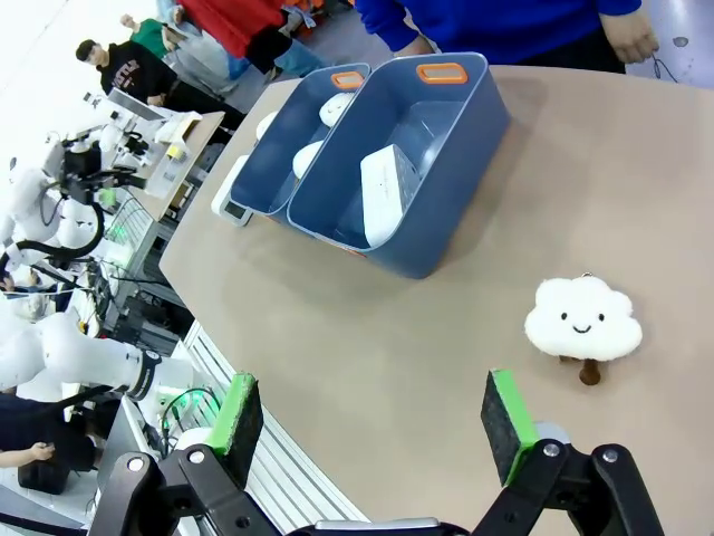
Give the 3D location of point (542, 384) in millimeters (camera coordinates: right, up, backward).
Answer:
(166, -97, -328)

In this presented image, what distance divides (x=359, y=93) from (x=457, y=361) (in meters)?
0.381

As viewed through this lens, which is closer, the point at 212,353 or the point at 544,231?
the point at 544,231

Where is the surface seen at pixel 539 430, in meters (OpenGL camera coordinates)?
(0.051, -0.043, -0.100)

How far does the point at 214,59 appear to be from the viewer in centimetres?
348.8

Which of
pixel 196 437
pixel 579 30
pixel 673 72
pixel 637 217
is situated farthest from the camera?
pixel 673 72

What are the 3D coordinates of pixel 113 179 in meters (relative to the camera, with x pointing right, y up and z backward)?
(-0.459, 0.182, -0.649)

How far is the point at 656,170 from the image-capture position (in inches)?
12.70

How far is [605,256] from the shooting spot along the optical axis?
1.096 ft

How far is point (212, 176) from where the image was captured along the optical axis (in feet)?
3.315

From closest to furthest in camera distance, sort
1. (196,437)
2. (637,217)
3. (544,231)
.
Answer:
(196,437)
(637,217)
(544,231)

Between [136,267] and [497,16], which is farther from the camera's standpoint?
[136,267]

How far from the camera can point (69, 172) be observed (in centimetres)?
60.8

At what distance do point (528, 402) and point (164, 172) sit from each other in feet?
5.731

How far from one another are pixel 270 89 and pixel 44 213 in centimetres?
67.1

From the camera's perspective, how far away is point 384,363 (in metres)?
0.446

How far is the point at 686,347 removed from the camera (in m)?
0.254

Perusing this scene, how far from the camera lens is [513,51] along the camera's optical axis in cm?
56.7

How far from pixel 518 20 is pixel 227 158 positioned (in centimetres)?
78.0

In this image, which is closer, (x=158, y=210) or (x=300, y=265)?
(x=300, y=265)

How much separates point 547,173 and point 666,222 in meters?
0.147

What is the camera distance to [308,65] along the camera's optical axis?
98.45 inches

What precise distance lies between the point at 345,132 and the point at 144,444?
889 millimetres
